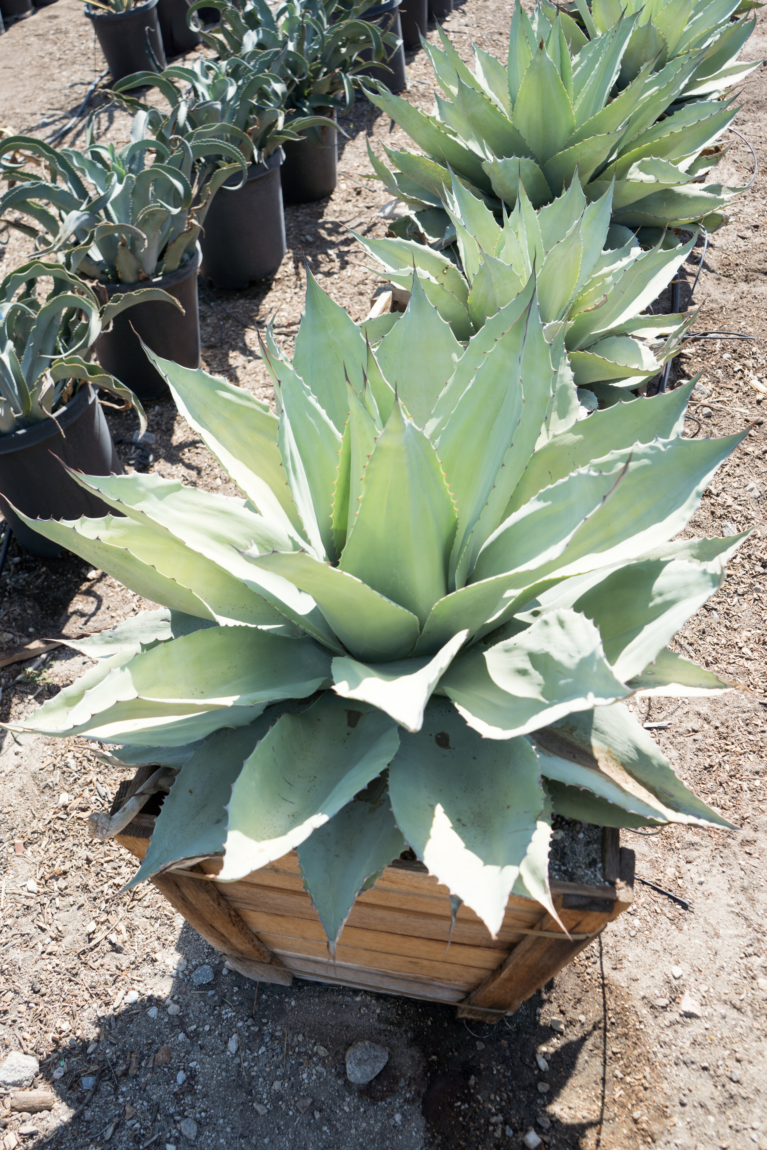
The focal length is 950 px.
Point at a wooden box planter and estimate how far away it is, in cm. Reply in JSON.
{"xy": [387, 929], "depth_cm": 104.8}
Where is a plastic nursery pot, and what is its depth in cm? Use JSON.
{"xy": [153, 332], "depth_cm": 207.2}
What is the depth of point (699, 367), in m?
2.129
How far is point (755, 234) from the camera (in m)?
2.526
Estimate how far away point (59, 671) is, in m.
1.650
